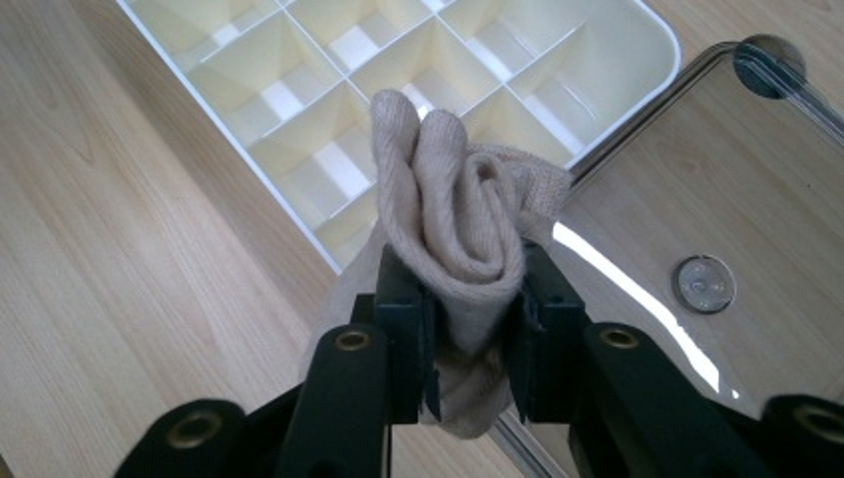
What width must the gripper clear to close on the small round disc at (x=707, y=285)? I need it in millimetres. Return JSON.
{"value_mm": 36}
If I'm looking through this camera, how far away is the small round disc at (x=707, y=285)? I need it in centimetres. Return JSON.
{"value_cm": 25.9}
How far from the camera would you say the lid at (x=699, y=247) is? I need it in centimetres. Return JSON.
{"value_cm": 26.5}
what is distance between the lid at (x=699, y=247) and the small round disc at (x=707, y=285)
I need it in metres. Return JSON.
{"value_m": 0.023}
